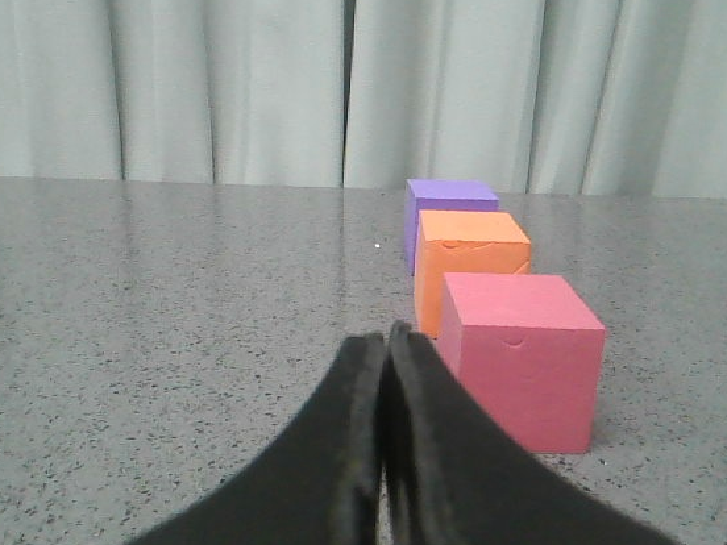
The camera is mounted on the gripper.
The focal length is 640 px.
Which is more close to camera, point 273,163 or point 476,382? point 476,382
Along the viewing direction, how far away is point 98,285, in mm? 445 mm
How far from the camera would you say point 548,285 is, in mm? 307 mm
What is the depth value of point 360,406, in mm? 93 mm
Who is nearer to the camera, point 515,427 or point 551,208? point 515,427
